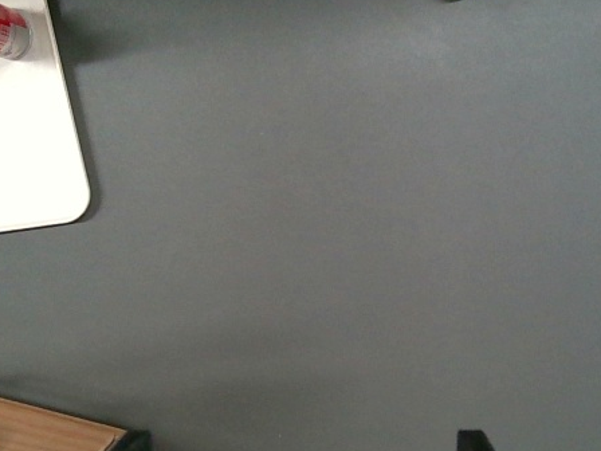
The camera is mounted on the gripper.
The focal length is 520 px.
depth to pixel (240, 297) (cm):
62
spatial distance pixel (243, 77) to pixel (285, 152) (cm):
9
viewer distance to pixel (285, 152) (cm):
59
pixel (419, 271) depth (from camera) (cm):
60
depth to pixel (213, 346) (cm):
63
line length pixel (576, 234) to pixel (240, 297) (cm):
40
